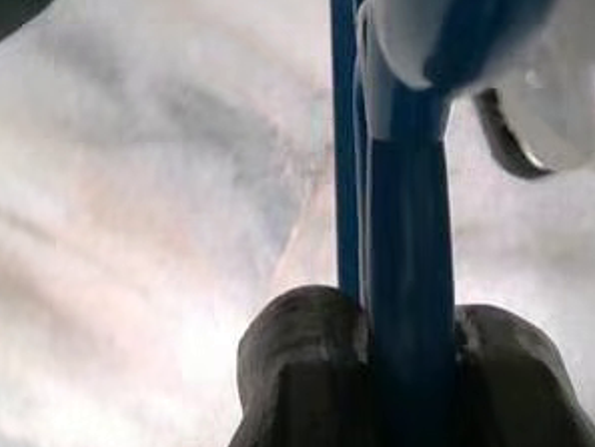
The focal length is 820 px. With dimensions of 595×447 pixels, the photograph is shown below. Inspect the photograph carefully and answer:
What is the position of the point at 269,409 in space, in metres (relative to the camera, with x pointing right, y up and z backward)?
(-0.002, -0.017, -0.074)

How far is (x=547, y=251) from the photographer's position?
0.62 metres

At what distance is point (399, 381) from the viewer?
0.259 feet

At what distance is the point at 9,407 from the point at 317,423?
2.315 feet

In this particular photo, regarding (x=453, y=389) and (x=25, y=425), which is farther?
(x=25, y=425)

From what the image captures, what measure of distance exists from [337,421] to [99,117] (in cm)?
57.5

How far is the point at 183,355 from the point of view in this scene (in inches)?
26.86

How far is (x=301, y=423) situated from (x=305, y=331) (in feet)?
0.06

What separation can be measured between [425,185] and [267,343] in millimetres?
25

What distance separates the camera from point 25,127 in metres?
0.62

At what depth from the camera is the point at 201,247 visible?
64.7 cm

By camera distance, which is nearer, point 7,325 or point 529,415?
point 529,415

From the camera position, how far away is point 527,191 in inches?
23.89

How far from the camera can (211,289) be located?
66.0cm

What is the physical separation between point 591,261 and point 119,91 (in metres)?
0.38

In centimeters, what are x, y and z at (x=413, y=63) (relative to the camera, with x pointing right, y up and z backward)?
(1.0, 1.4, -7.3)

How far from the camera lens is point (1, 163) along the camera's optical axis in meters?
0.64

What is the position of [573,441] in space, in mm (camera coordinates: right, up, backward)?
(24, -19, -68)

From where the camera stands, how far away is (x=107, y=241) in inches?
25.67

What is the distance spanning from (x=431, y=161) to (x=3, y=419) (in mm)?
716
